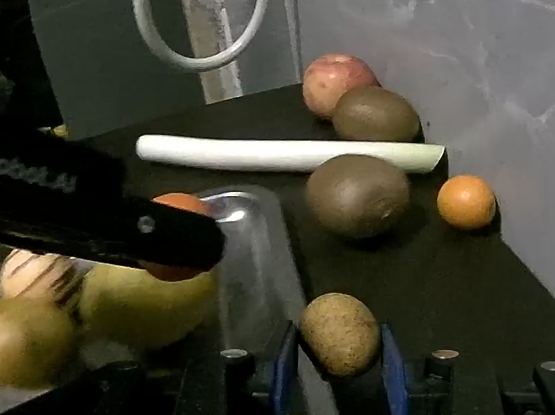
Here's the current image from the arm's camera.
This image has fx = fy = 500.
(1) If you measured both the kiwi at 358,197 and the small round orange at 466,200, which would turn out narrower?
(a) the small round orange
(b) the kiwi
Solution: (a) the small round orange
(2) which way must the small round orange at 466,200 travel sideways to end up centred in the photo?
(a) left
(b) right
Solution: (a) left
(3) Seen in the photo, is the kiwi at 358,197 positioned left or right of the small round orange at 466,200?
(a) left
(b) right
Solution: (a) left
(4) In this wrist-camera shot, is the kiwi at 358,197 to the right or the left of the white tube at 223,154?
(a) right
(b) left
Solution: (a) right
